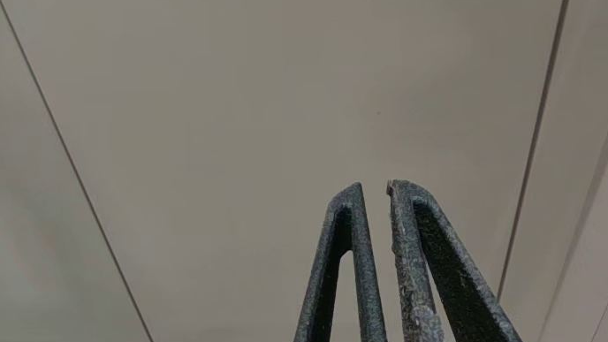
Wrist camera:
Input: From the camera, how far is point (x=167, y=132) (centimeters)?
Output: About 38.6 cm from the camera.
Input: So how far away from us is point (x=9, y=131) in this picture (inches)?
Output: That's 15.3 in.
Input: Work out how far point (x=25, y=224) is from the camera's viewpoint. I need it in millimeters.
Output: The camera is 438 mm from point (x=25, y=224).
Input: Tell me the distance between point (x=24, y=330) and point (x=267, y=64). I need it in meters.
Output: I get 0.350 m.
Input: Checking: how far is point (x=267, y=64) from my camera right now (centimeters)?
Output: The camera is 35.3 cm from point (x=267, y=64).
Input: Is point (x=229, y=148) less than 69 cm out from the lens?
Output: Yep
